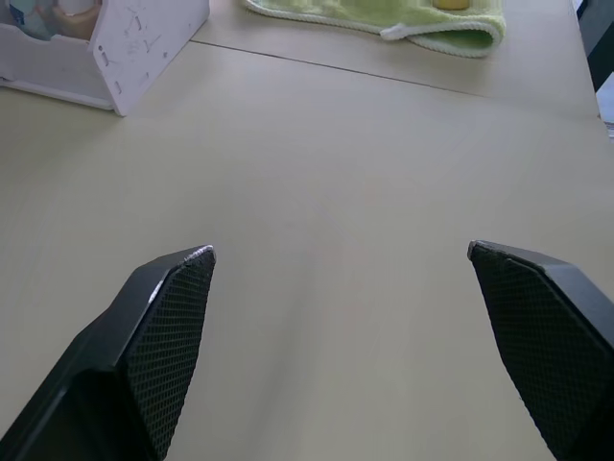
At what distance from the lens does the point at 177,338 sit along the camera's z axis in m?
0.07

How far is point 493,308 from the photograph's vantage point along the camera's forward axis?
90 millimetres

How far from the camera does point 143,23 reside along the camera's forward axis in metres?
0.33

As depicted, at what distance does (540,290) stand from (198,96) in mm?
340

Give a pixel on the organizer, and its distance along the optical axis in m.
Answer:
(126, 37), 0.310 m

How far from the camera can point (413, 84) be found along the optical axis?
37.0 centimetres

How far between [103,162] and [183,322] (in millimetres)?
268

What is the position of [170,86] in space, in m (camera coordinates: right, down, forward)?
(-0.130, -0.132, 0.354)

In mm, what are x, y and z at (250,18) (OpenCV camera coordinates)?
(-64, -237, 426)

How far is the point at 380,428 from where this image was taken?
197 millimetres

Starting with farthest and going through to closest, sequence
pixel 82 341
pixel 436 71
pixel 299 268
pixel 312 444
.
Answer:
pixel 436 71 → pixel 299 268 → pixel 312 444 → pixel 82 341

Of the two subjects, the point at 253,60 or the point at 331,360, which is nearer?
the point at 331,360

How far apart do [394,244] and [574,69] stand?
12.35 inches

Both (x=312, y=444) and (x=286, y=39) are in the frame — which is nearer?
(x=312, y=444)

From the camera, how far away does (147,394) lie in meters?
0.06

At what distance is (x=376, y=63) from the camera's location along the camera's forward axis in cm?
38.6

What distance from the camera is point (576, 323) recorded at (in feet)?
0.20
